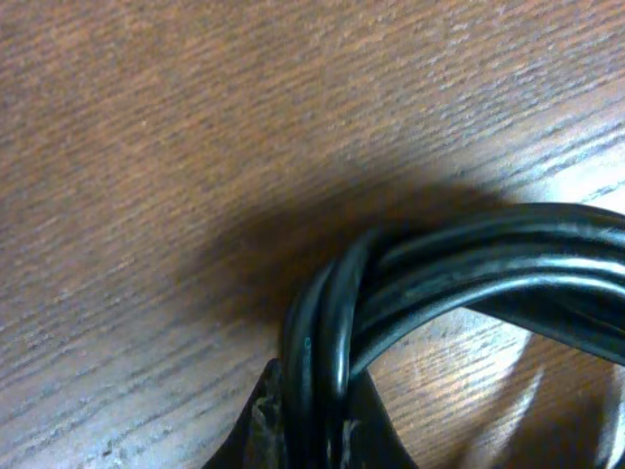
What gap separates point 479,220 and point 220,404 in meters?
0.073

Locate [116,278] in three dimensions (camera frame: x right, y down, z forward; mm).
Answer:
(-43, 10, 95)

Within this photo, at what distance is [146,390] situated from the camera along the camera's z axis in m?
0.100

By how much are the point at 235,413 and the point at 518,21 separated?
0.374ft

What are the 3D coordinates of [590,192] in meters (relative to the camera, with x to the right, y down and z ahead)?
(0.070, -0.011, 0.103)

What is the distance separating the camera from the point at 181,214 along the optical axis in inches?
3.71

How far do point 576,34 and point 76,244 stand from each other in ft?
0.406

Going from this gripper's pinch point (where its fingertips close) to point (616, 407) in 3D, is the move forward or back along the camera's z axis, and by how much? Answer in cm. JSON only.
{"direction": "forward", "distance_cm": 1.9}

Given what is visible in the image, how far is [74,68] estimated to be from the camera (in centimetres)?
8.7

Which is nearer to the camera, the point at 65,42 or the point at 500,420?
the point at 65,42

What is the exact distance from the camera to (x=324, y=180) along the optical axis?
96 mm

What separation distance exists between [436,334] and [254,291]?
0.153 feet

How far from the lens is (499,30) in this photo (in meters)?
0.095

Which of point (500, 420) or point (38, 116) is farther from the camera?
point (500, 420)

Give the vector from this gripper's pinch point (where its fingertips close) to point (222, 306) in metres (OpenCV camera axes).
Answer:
(-0.023, -0.017, 0.003)

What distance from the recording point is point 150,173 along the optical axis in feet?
0.302

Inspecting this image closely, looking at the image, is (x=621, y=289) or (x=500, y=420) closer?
(x=621, y=289)

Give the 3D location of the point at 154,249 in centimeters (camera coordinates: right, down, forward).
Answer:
(-3.5, 0.3, 9.5)

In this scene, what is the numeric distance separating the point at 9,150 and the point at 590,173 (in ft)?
0.435

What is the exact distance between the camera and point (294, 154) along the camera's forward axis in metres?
0.095

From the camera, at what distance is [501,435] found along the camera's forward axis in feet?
0.367

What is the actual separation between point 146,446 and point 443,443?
75 millimetres

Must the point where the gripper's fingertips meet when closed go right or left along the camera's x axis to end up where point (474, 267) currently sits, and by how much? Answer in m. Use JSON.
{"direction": "right", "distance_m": 0.031}

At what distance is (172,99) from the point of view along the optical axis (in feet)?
0.296

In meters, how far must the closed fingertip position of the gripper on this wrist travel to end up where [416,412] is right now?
0.030
